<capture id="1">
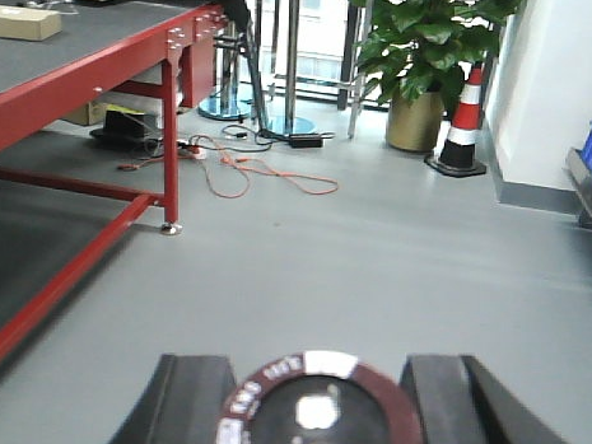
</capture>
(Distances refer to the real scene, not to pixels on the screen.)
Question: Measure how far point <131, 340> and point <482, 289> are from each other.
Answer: 118cm

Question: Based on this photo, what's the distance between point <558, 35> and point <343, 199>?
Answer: 108cm

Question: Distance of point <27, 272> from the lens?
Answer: 210cm

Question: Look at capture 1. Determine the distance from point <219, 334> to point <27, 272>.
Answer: 71cm

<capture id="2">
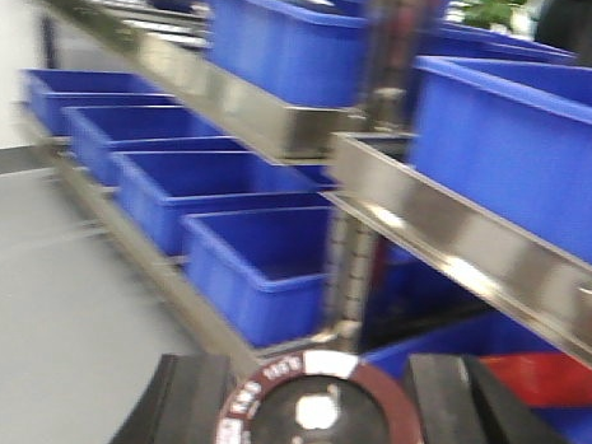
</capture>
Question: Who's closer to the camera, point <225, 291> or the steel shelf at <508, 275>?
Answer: the steel shelf at <508, 275>

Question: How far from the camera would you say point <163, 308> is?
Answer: 205cm

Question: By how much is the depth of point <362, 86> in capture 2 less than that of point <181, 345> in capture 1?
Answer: 79cm

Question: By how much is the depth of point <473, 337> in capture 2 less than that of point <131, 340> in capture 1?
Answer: 60cm

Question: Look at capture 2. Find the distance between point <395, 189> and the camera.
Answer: 86cm

